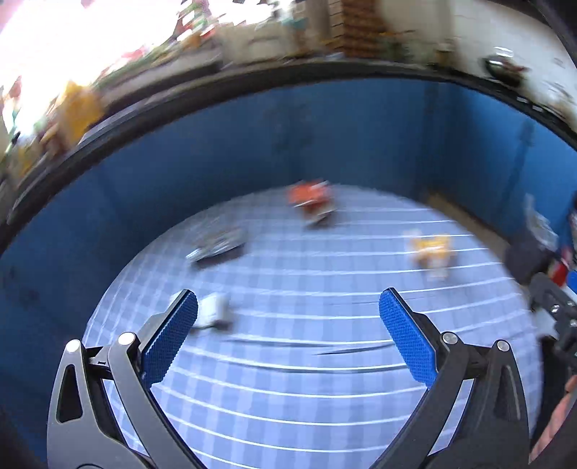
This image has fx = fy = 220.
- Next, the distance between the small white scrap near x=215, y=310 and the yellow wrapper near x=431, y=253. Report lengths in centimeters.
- It's about 23.8 cm.
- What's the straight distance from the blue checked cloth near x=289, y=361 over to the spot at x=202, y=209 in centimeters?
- Roughly 34.2 cm.
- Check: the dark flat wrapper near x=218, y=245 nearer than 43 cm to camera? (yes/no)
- Yes
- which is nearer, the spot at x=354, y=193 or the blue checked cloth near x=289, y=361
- I'd say the blue checked cloth near x=289, y=361.
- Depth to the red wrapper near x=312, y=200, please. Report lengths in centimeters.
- 27.1 cm, roughly.
